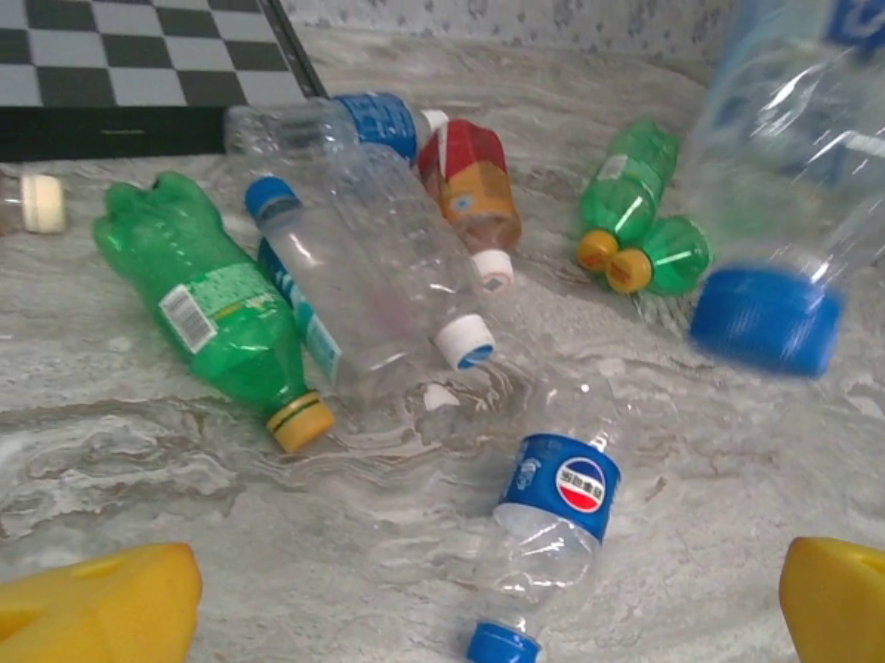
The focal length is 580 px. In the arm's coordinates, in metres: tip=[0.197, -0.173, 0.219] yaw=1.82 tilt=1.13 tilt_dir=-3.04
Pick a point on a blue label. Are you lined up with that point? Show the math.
Blue label: at (563, 477)
Going straight down, the gripper lands: below the picture
Offset right in the picture ~ 0.086 m
Offset up in the picture ~ 0.098 m
Picture right, in the arm's axes = (cos(yaw), sin(yaw)) = (cos(1.82), sin(1.82)) = (-0.247, 0.969)
Picture up, in the arm's axes = (-sin(yaw), cos(yaw)) = (-0.969, -0.247)
Move = offset right * picture right + offset up * picture up = 0.086 * (-0.247, 0.969) + 0.098 * (-0.969, -0.247) = (-0.116, 0.059) m
New position = tip + move = (0.197, -0.173) + (-0.116, 0.059) = (0.081, -0.114) m
Distance to move = sqrt((-0.116)**2 + 0.059**2) = 0.130 m
Lined up (within 0.02 m)? 0.130 >= 0.02, so no
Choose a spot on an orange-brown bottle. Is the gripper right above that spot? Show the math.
Orange-brown bottle: at (463, 170)
Going straight down, the gripper lands: below the picture
Offset right in the picture ~ 0.028 m
Offset up in the picture ~ 0.315 m
Picture right, in the arm's axes = (cos(yaw), sin(yaw)) = (cos(1.82), sin(1.82)) = (-0.247, 0.969)
Picture up, in the arm's axes = (-sin(yaw), cos(yaw)) = (-0.969, -0.247)
Move = offset right * picture right + offset up * picture up = 0.028 * (-0.247, 0.969) + 0.315 * (-0.969, -0.247) = (-0.312, -0.051) m
New position = tip + move = (0.197, -0.173) + (-0.312, -0.051) = (-0.115, -0.224) m
Distance to move = sqrt((-0.312)**2 + (-0.051)**2) = 0.316 m
Lined up (within 0.02 m)? 0.316 >= 0.02, so no
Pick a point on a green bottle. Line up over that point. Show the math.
Green bottle: at (162, 236)
Going straight down, the gripper lands: below the picture
Offset right in the picture ~ -0.126 m
Offset up in the picture ~ 0.192 m
Picture right, in the arm's axes = (cos(yaw), sin(yaw)) = (cos(1.82), sin(1.82)) = (-0.247, 0.969)
Picture up, in the arm's axes = (-sin(yaw), cos(yaw)) = (-0.969, -0.247)
Move = offset right * picture right + offset up * picture up = -0.126 * (-0.247, 0.969) + 0.192 * (-0.969, -0.247) = (-0.155, -0.170) m
New position = tip + move = (0.197, -0.173) + (-0.155, -0.170) = (0.042, -0.343) m
Distance to move = sqrt((-0.155)**2 + (-0.170)**2) = 0.230 m
Lined up before the move (within 0.02 m)? 0.230 >= 0.02, so no
